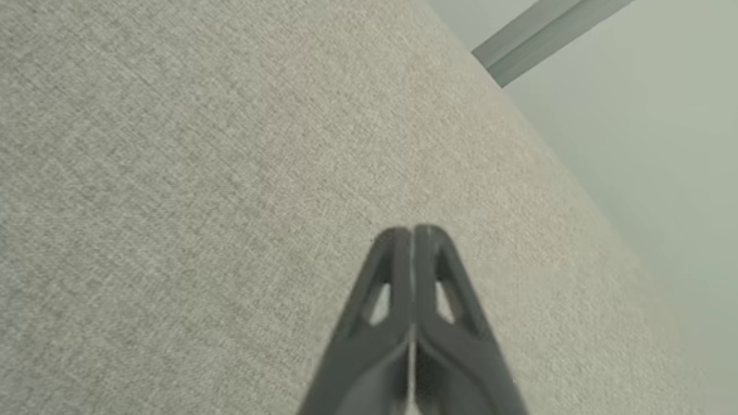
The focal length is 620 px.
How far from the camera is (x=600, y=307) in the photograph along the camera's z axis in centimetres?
37.9

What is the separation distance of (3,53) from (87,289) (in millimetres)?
71

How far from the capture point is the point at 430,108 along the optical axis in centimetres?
33.6

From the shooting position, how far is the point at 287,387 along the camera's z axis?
0.19m

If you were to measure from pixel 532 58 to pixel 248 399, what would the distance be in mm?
702

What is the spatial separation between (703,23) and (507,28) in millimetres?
231

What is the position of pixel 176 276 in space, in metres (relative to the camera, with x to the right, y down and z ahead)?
(-0.055, 0.019, 0.179)

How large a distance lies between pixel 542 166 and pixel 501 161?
0.07m

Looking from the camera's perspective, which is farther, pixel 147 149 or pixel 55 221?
pixel 147 149

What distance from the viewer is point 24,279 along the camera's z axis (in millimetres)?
151

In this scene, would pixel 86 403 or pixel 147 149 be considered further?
pixel 147 149

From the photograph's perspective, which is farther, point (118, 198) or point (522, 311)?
point (522, 311)

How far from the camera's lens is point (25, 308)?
0.15 meters

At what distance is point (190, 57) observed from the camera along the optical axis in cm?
22.1

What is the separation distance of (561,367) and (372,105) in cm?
16.2

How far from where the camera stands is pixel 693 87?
2.491 ft

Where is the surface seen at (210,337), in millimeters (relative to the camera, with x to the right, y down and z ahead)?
(-45, 37, 178)

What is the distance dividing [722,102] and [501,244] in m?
0.60

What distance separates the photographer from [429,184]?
297mm

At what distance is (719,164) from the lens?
2.667 feet

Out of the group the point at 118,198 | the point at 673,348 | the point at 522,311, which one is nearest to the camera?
the point at 118,198

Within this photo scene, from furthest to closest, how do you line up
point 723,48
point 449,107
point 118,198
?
point 723,48, point 449,107, point 118,198

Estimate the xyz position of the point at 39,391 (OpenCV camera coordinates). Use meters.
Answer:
(-0.076, 0.043, 0.144)
